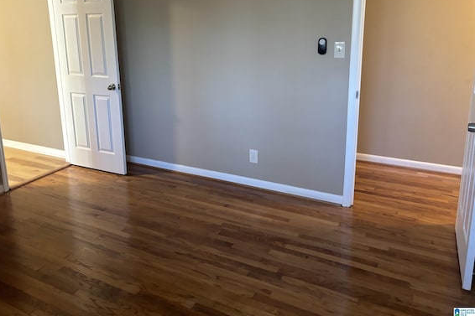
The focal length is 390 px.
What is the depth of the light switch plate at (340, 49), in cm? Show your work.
Edges: (339, 41), (339, 58)
Physical size ≈ 12.6 cm
Size in the image = 58 - 41 = 17 px
Depth = focal length * physical size / size in the image = 390 * 12.6 / 17 = 289.1 cm
